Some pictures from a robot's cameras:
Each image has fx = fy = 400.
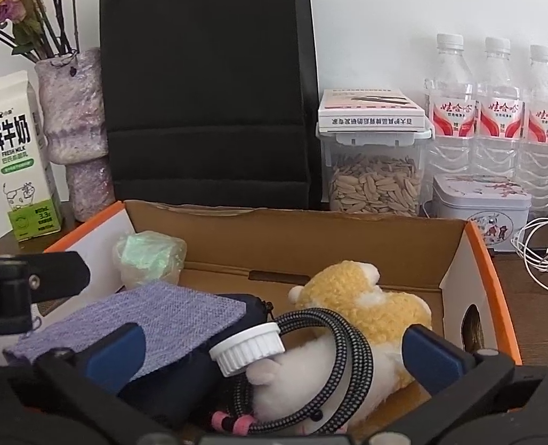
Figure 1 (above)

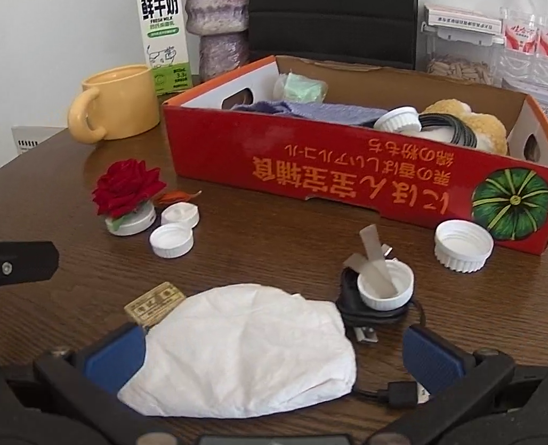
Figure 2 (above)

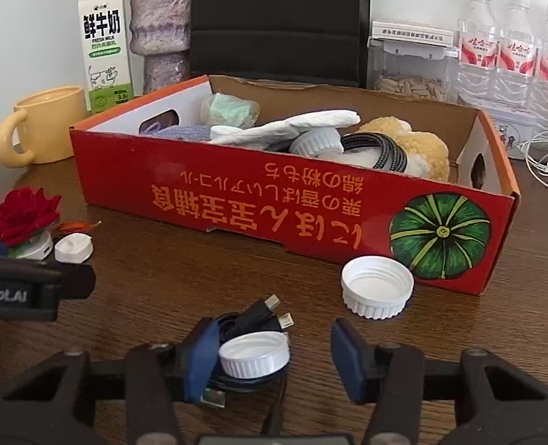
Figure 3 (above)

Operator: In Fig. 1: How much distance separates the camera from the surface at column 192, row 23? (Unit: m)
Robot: 0.389m
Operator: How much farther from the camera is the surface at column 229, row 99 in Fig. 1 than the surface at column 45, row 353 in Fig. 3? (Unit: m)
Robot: 0.231m
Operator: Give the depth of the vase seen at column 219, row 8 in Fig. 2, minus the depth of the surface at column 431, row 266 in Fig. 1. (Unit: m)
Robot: 0.247m
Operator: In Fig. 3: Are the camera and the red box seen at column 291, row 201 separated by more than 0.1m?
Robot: yes
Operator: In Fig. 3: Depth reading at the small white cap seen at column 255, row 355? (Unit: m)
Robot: 0.160m
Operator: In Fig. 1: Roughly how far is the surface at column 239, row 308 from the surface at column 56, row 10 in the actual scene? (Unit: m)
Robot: 0.418m
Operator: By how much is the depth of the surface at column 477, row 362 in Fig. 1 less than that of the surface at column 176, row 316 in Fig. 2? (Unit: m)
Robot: 0.116m
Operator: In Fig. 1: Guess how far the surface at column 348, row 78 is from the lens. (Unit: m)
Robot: 0.476m
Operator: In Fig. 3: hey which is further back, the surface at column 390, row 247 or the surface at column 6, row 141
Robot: the surface at column 6, row 141
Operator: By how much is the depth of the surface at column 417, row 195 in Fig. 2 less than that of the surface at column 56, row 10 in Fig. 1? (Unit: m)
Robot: 0.111m
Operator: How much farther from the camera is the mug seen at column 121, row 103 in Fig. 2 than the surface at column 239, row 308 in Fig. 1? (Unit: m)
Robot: 0.189m
